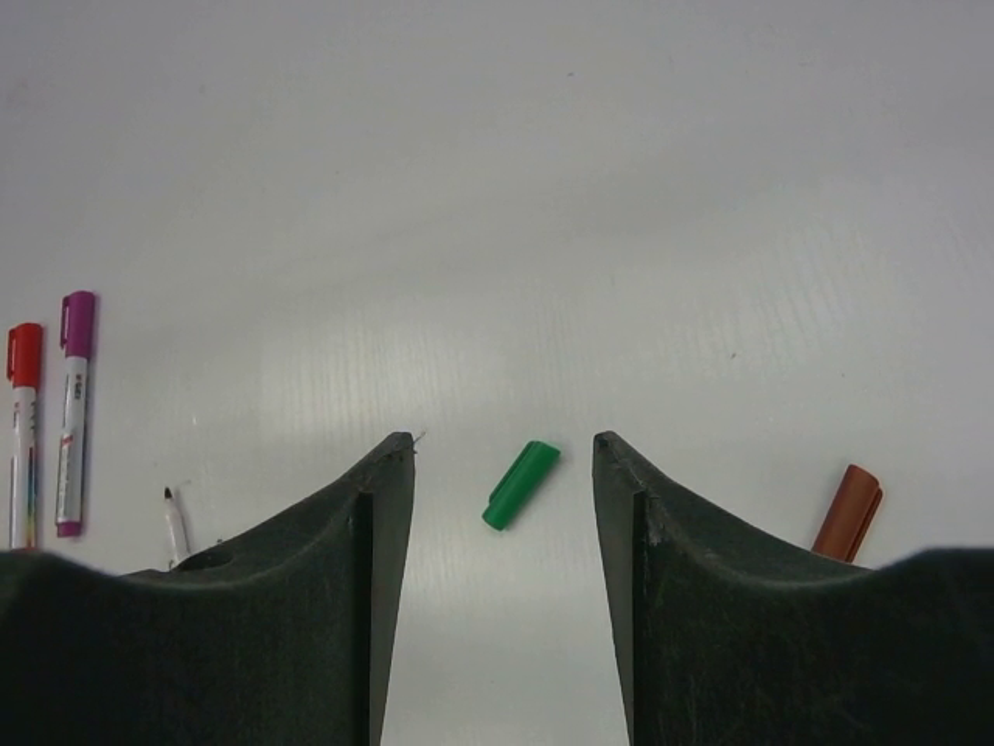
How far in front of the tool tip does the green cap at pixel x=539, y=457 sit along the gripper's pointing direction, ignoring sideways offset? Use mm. About 52 mm along the axis.
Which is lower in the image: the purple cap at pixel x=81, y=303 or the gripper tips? The gripper tips are lower in the image.
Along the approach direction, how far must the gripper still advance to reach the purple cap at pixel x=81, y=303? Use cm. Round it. 17 cm forward.
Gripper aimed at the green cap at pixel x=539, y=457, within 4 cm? no
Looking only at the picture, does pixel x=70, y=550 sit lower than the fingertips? Yes.
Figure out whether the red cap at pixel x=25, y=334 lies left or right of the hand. The answer is left.
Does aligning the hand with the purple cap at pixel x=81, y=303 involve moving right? no
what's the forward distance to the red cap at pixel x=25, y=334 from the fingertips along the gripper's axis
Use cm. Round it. It's 16 cm.
